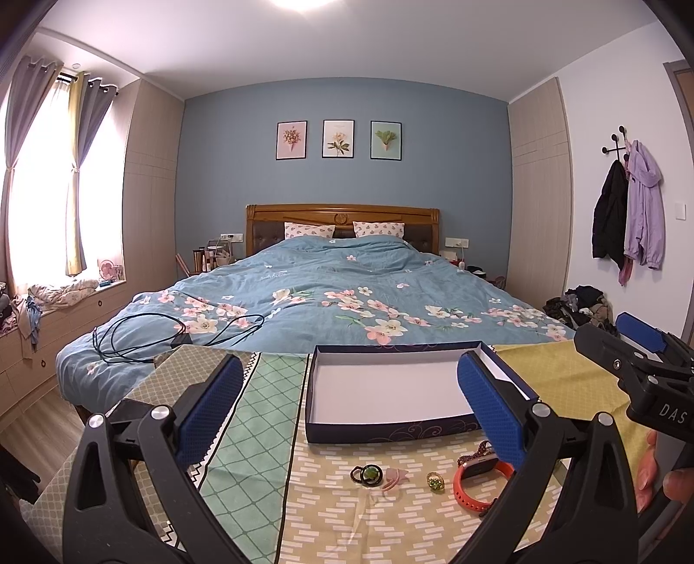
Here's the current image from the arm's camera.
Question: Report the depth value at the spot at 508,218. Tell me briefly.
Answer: Somewhere near 7.9 feet.

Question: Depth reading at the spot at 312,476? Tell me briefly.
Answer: About 0.7 feet.

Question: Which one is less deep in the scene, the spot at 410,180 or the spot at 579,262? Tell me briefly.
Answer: The spot at 579,262, it seems.

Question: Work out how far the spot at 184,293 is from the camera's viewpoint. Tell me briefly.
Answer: About 3.3 feet from the camera.

